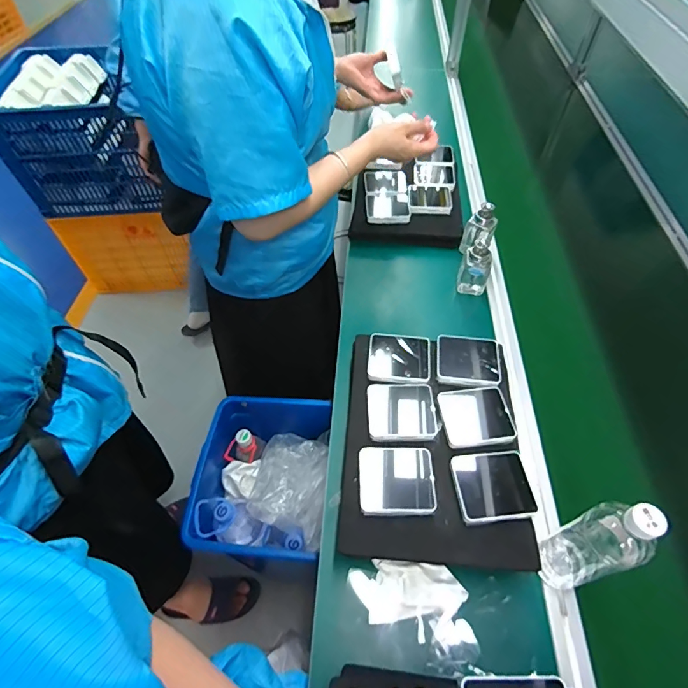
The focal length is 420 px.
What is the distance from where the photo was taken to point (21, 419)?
43.8 centimetres

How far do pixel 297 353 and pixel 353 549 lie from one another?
2.272 feet

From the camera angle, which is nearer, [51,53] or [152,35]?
[152,35]

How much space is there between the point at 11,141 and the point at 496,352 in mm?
1705

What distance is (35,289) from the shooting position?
462 mm

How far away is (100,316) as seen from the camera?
78.82 inches

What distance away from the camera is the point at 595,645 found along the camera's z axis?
2.426ft

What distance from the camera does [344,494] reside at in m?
0.588

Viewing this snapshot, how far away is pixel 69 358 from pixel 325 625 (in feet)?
1.556

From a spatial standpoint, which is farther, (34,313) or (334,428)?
(334,428)

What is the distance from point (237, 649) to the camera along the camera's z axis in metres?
0.497

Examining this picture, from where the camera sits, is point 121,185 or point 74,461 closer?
point 74,461

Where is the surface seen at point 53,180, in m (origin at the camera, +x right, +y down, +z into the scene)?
(-1.076, -0.606, 1.565)

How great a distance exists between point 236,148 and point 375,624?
0.632m

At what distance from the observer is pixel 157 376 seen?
1.994m

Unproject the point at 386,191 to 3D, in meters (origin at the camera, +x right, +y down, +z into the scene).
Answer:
(0.101, -0.364, 1.007)

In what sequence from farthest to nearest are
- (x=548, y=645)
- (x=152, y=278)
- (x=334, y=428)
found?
(x=152, y=278) > (x=334, y=428) > (x=548, y=645)

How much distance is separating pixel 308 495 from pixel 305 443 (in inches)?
5.38

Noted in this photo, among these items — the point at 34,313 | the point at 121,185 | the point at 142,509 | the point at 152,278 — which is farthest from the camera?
the point at 152,278

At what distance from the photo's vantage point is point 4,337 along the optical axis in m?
0.406

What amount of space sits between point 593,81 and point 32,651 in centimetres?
218.9

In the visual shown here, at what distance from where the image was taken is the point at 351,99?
1.254 metres

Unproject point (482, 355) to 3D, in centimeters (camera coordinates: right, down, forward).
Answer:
(22.9, 2.0, 69.9)
